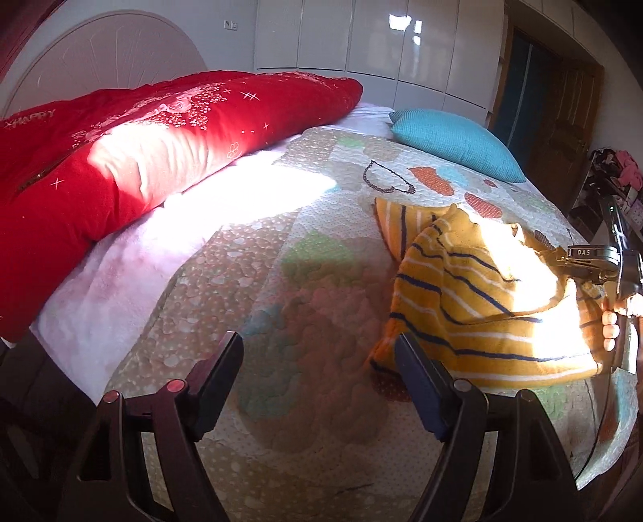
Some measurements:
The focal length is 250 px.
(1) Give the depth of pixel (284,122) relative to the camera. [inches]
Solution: 19 inches.
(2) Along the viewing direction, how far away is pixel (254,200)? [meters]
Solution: 0.34 meters.
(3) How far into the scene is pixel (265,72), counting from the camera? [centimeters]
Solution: 171 centimeters.
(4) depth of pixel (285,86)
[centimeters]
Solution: 49 centimeters.
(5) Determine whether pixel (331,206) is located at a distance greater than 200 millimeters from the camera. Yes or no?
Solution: Yes.
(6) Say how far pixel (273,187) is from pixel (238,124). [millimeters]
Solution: 155 millimeters.
